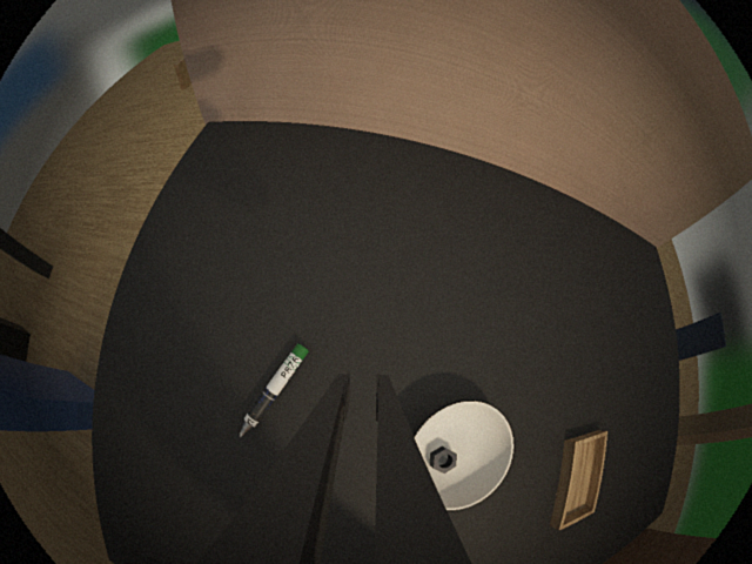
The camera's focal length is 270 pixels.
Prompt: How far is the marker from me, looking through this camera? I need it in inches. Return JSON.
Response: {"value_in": 11.3}

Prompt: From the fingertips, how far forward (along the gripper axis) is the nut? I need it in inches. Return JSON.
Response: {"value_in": 4.2}

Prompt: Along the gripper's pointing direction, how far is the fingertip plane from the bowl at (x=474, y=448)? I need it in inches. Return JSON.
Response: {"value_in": 5.0}

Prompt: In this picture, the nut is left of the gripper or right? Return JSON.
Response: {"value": "right"}

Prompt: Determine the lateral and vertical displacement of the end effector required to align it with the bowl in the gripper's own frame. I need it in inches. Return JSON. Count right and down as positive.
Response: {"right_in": 5.6, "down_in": 7.9}

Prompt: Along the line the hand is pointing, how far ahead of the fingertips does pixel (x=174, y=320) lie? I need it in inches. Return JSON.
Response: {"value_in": 6.1}

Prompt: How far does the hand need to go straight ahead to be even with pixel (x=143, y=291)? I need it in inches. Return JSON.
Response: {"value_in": 6.5}

